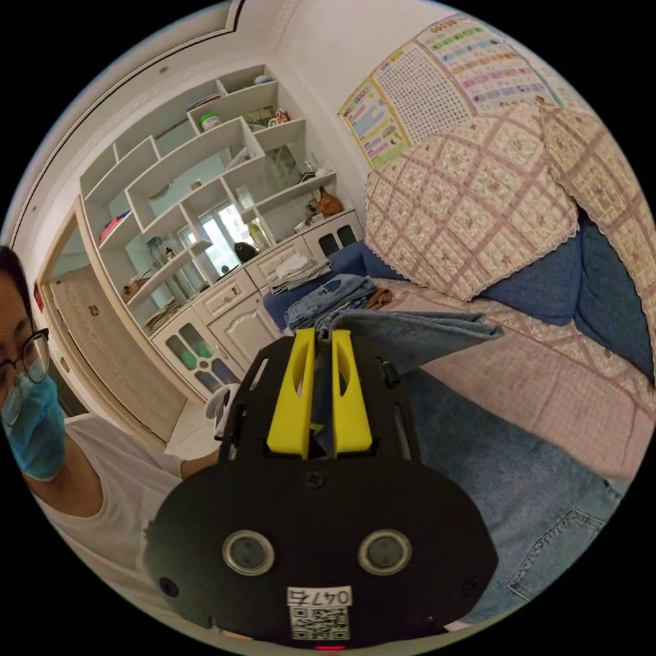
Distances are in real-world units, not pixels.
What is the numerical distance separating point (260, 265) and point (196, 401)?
4.660 feet

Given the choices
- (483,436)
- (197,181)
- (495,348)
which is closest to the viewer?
(483,436)

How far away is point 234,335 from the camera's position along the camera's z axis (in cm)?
148.7

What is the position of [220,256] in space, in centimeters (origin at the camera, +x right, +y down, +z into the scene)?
(-102.9, -71.4, 157.4)

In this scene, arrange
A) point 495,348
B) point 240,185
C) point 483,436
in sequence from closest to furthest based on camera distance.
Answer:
1. point 483,436
2. point 495,348
3. point 240,185

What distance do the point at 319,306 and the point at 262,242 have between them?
103.3 cm

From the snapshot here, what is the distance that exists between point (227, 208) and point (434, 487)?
7.243 ft

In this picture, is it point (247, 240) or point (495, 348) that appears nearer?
point (495, 348)

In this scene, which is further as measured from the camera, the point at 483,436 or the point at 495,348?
the point at 495,348

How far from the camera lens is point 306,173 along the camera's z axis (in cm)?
130.5

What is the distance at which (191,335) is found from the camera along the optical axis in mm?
1376

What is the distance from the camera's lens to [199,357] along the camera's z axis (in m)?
1.45

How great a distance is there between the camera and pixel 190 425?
76.47 inches

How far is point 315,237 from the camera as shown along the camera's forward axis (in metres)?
1.43

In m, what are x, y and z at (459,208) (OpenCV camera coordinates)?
(0.434, -0.409, 0.467)

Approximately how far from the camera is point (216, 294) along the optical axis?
1321 millimetres

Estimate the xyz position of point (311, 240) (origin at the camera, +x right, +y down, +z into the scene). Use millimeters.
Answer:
(-132, -730, 1427)

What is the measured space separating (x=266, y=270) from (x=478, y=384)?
1.46m

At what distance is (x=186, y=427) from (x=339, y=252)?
275.2 cm

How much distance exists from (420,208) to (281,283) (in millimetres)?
829

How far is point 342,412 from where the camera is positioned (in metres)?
0.07

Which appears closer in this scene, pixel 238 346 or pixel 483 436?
pixel 483 436

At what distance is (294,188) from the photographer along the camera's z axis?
4.180ft
